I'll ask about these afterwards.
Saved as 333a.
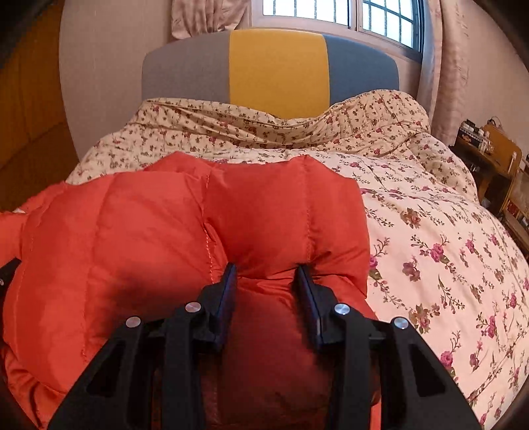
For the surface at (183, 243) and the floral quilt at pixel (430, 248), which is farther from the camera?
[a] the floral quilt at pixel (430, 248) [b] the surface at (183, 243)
a
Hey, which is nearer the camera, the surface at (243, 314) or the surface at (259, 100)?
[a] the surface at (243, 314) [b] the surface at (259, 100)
a
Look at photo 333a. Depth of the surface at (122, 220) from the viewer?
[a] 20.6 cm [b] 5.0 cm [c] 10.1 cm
c
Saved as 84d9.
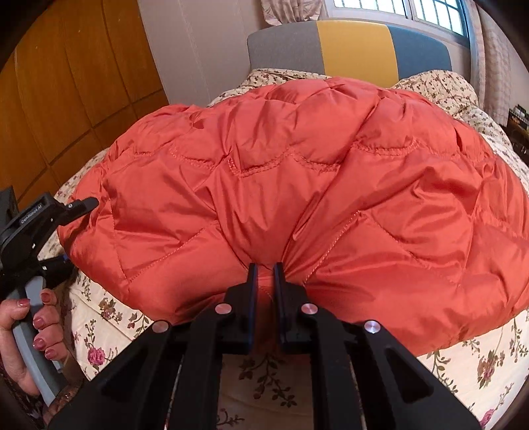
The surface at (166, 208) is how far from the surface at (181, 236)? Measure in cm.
2.2 cm
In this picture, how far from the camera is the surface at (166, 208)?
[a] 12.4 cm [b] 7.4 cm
a
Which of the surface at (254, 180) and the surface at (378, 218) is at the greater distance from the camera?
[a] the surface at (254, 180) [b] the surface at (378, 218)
a
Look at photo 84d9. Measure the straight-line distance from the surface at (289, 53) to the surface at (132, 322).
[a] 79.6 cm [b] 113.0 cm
b
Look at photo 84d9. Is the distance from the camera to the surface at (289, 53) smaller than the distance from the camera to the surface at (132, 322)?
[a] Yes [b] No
b
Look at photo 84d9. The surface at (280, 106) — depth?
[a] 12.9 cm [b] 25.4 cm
a
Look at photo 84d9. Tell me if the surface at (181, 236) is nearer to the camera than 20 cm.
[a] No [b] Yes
b
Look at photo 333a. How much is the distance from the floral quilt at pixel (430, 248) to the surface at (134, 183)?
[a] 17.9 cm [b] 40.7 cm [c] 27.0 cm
c
